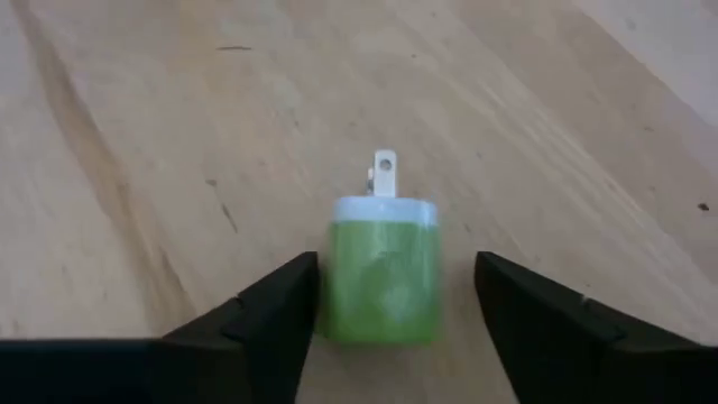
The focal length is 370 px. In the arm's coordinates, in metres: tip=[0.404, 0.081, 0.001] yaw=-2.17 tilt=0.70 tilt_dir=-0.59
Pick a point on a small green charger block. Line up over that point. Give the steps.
Small green charger block: at (381, 264)
Where the gripper would land: (395, 266)
Offset right in the image ≈ -0.005 m
Offset up in the image ≈ -0.003 m
Image right, in the arm's axes = (cos(yaw), sin(yaw)) = (cos(-2.17), sin(-2.17)) = (-0.564, -0.826)
Image up, in the arm's axes = (-sin(yaw), cos(yaw)) = (0.826, -0.564)
Move = offset right × image right + offset up × image up = -0.005 × (-0.564, -0.826) + (-0.003) × (0.826, -0.564) = (0.000, 0.006) m
Goal = tip + move = (0.404, 0.081) + (0.000, 0.006) = (0.404, 0.087) m
Length of the move = √(0.000² + 0.006²) = 0.006 m
Lined up to begin with (within 0.02 m)? 0.006 < 0.02, so yes
